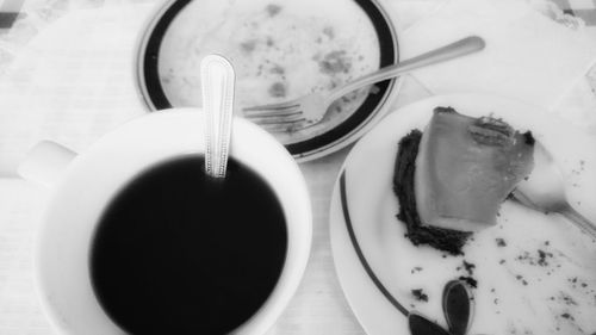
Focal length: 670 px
How far away does the silver fork at 322,103 sit from the point where this was shot? Tell me briefly.
Answer: Looks like 33.6 centimeters.
Which one is deeper in the image, the slice of chocolate cake or the black coffee? Answer in a sentence.
Answer: The slice of chocolate cake is the more distant one.
Find the distance between the white coffee cup at 110,178 and the camera. Tell me briefly.
Answer: Around 25.7 centimeters.
I'd like to know the width of the slice of chocolate cake. Tell me briefly.
Answer: Probably around 5.4 centimeters.
how far the white coffee cup at 110,178 from the black coffee at 188,249
Tell me briefly.
Answer: Roughly 4.1 centimeters in a straight line.
Tell me the width of the white coffee cup at 110,178 in the real world. Tell me briefly.
Answer: 9.9 centimeters
